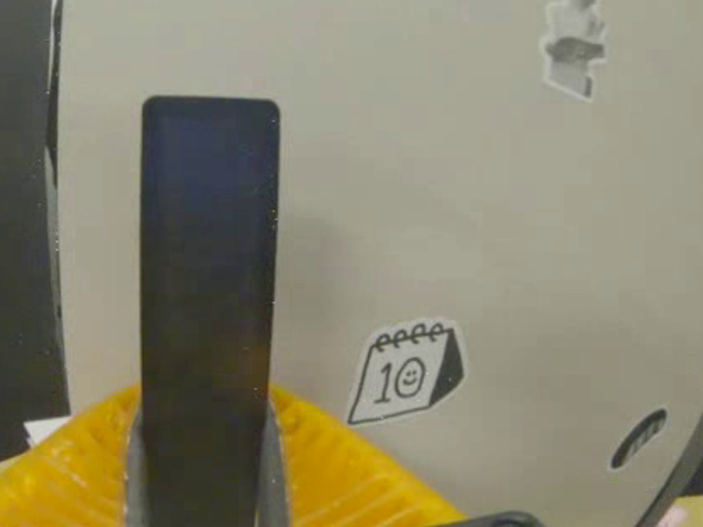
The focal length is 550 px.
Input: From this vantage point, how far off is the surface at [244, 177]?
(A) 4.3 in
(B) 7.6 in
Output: A
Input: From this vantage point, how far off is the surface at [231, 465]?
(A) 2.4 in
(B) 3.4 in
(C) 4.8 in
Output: C
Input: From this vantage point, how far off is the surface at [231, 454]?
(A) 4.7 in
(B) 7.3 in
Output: A
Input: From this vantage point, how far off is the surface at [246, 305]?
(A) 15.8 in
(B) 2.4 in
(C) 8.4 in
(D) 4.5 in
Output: D
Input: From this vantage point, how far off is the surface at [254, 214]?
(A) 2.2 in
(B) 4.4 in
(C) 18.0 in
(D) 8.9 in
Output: B
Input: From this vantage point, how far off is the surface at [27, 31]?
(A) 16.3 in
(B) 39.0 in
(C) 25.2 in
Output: B
